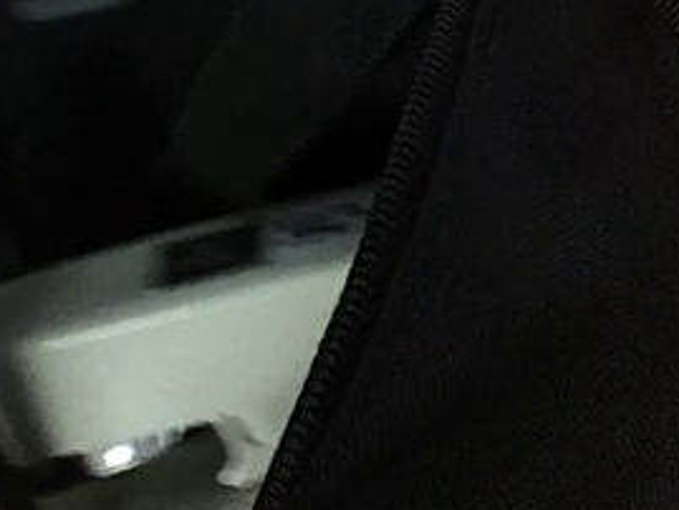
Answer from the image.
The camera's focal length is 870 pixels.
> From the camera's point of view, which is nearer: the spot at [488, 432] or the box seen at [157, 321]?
the box seen at [157, 321]
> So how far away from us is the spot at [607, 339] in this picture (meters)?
approximately 0.147 meters
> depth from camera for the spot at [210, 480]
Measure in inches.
approximately 5.3 inches
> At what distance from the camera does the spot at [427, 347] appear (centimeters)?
approximately 13.7 centimeters
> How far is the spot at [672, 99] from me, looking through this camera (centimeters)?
approximately 15.2 centimeters
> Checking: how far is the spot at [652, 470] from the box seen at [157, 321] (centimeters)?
approximately 9.1 centimeters
